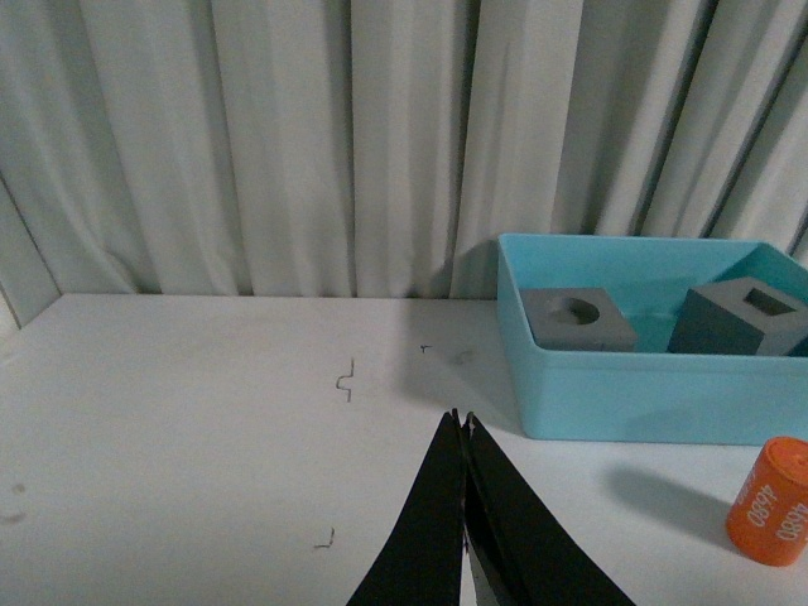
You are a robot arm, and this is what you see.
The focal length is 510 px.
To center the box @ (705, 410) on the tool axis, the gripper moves 24.4 cm right and 21.3 cm down.
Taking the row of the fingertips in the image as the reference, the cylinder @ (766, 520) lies below it.
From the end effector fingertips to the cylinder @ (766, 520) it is 35.4 cm.
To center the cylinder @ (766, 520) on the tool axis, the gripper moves 23.6 cm right and 22.2 cm down.
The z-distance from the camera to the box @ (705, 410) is 42.0 cm.
